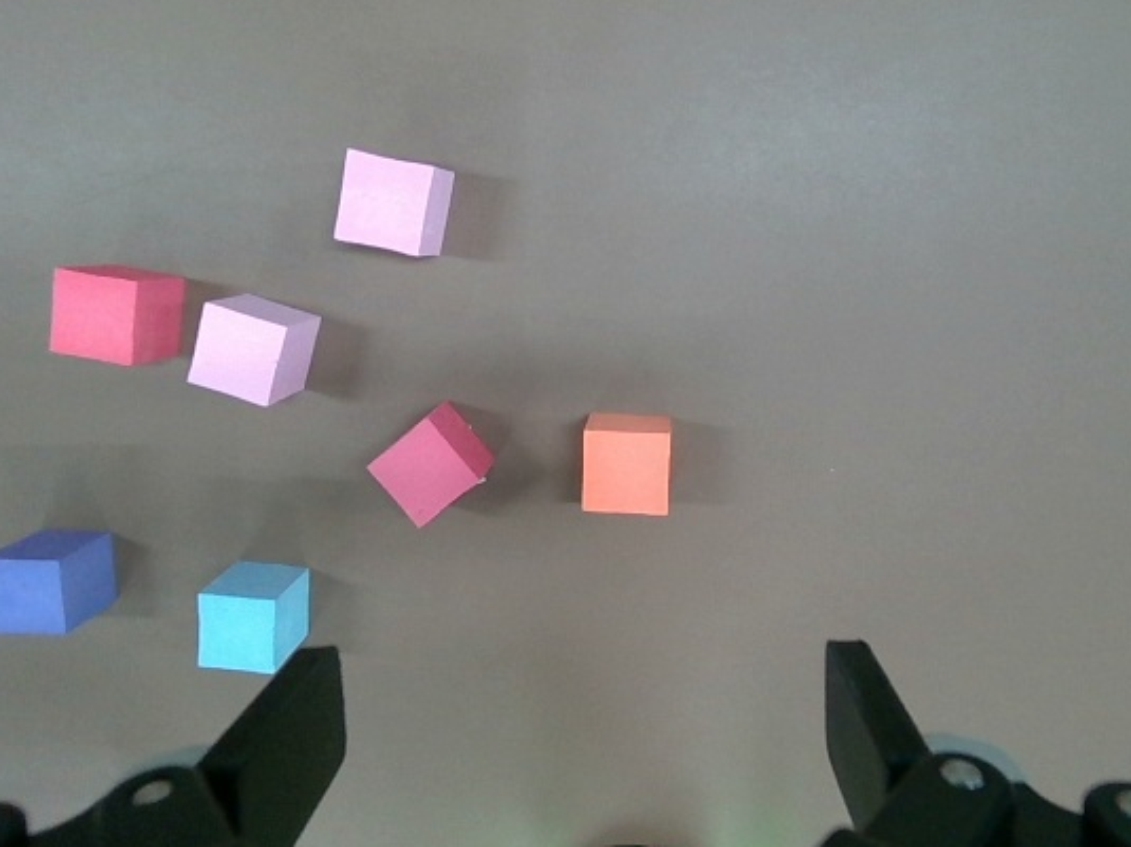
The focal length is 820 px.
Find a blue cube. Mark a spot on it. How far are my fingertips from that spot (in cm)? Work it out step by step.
Where the fingertips would meet: pixel (585, 657), depth ≈ 16.4 cm
Blue cube: pixel (256, 605), depth ≈ 59.7 cm
Forward = object depth - fingertip depth = 59.7 - 16.4 = 43.3 cm
Right of the fingertips ≈ -27.0 cm
Down from the fingertips ≈ 12.0 cm
Distance = sqrt(forward^2 + right^2 + down^2) = sqrt(43.3^2 + (-27.0)^2 + 12.0^2) = 52.4 cm
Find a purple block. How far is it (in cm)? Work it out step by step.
Pixel: (256, 345)
Edges: (199, 335), (309, 363)
Span in pixels = sqrt((309 - 199)^2 + (363 - 335)^2) = 114 px
True span ≈ 7.8 cm
Distance = focal length * true span / span in pixels = 820 * 7.8 / 114 = 56.1 cm
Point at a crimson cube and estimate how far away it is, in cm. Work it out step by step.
Pixel: (115, 313)
Edges: (113, 361), (120, 267)
Span in pixels = sqrt((120 - 113)^2 + (361 - 267)^2) = 94 px
True span ≈ 6.8 cm
Distance = focal length * true span / span in pixels = 820 * 6.8 / 94 = 59.3 cm
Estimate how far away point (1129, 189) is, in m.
0.592
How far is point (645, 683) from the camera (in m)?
0.665
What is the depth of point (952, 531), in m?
0.637
